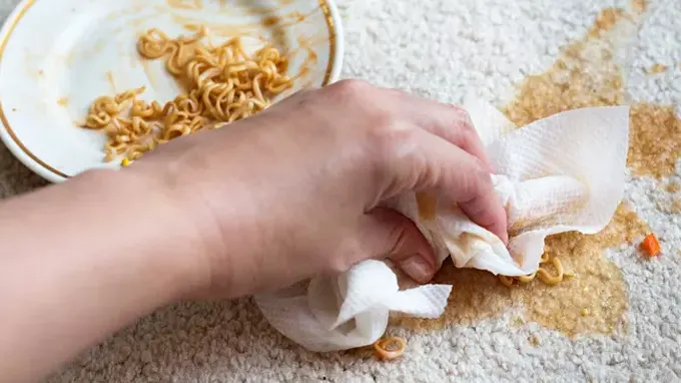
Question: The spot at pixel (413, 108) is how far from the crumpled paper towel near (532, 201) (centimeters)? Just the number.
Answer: 8.1

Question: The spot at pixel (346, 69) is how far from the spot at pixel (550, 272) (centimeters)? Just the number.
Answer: 17.9

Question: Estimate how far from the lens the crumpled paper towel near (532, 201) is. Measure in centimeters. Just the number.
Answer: 54.5

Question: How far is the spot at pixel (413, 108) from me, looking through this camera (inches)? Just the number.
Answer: 20.1

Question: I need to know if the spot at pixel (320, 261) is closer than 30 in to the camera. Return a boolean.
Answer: True

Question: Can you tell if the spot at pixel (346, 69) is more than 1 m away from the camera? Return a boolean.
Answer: False

